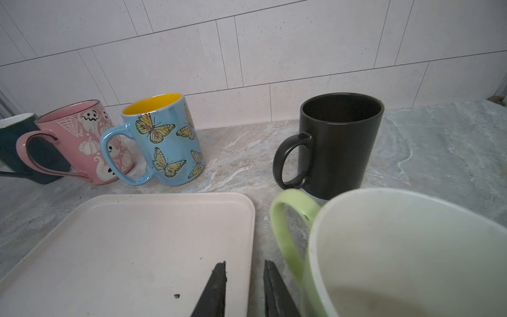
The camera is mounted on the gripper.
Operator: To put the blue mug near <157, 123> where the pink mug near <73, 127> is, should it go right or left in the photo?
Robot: left
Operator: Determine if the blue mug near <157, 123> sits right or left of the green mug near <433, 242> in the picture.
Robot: left
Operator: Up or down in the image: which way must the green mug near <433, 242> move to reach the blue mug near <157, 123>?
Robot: up
